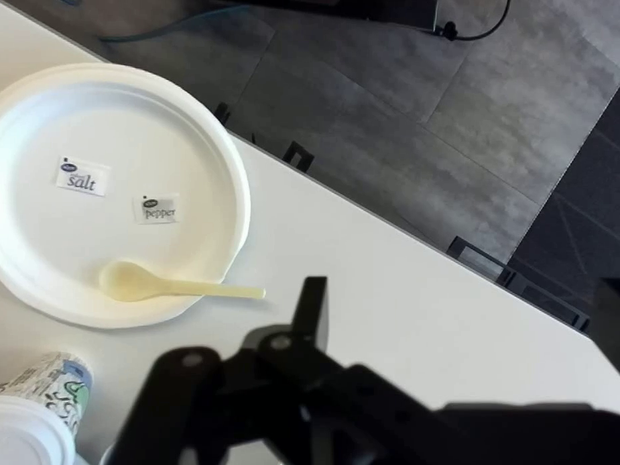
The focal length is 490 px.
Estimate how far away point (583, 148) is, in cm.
144.1
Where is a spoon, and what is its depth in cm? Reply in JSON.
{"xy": [155, 287], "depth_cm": 46.1}
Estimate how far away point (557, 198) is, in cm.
147.7
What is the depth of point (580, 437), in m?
0.088
